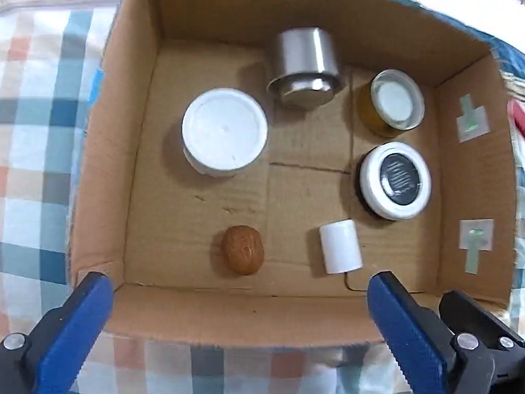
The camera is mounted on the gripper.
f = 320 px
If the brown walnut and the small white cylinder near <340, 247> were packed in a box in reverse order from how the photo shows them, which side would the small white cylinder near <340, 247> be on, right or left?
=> left
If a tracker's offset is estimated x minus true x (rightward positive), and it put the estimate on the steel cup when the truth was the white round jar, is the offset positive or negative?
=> positive
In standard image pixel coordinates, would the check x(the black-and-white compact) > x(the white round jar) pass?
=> yes
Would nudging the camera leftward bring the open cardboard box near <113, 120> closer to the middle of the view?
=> yes
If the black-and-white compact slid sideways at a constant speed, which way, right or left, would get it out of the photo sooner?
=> right
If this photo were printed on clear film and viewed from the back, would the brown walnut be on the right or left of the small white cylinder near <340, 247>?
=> right
